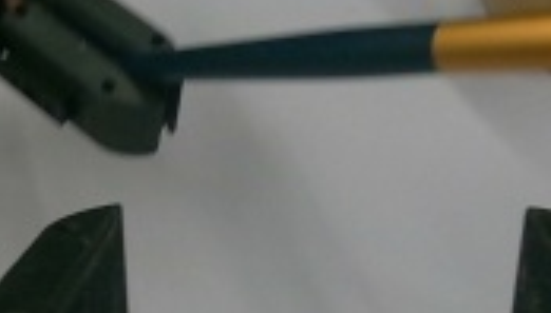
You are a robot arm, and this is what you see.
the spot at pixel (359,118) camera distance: 26 centimetres.
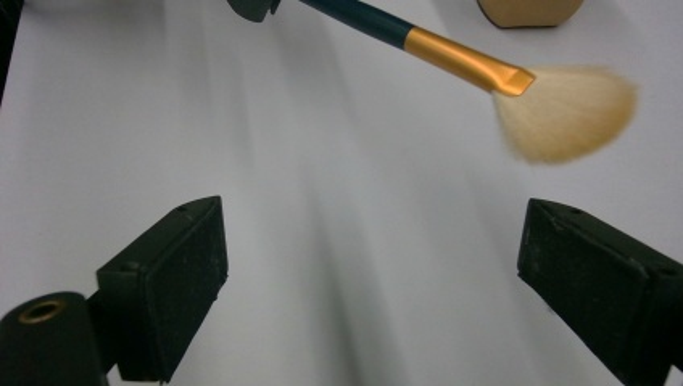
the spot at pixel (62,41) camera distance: 23 centimetres.
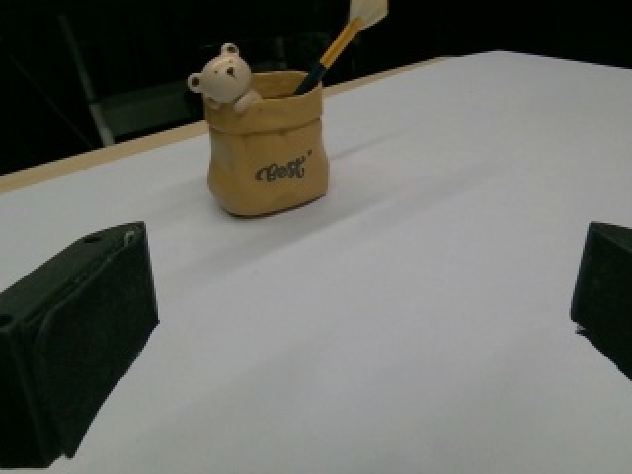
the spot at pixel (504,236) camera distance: 25 centimetres.
